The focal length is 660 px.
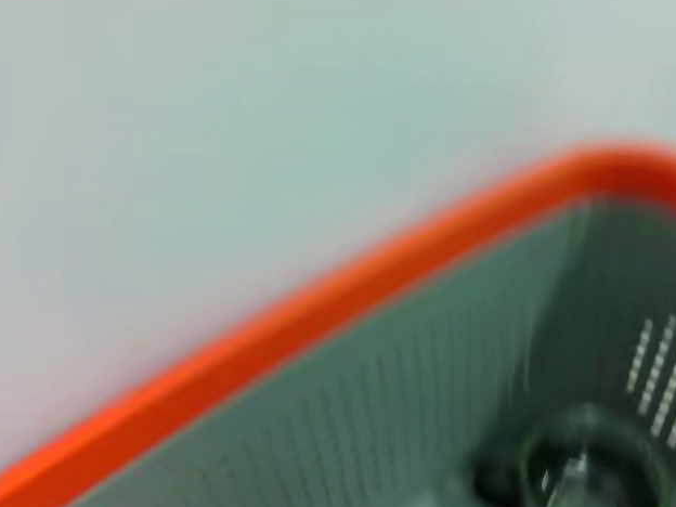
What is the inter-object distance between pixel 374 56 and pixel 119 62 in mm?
88

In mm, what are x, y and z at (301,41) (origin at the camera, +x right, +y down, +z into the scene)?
(-12, -69, 214)

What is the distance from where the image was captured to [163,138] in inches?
8.13

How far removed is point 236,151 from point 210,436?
0.114 meters

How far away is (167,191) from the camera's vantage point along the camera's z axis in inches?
8.53

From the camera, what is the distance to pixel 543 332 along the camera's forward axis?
0.361 m

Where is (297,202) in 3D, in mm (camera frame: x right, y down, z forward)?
(-15, -19, 248)

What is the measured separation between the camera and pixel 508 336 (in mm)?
349

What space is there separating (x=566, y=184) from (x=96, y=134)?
20.6cm

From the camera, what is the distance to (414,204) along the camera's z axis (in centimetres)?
28.2

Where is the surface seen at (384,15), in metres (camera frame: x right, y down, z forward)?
(0.016, -0.081, 0.225)

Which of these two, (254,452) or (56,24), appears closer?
(56,24)

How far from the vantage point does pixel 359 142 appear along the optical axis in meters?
0.249

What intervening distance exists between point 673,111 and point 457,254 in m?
0.172

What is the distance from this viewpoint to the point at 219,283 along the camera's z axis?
247 millimetres

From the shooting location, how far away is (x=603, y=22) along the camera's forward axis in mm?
293

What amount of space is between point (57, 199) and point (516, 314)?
0.231m

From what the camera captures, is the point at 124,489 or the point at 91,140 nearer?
the point at 91,140

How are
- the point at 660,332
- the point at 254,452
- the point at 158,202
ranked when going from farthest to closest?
1. the point at 660,332
2. the point at 254,452
3. the point at 158,202

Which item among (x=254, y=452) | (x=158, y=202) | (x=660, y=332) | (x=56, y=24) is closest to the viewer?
(x=56, y=24)

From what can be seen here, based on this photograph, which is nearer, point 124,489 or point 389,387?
point 124,489

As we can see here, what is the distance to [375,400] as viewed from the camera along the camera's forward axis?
31.3cm
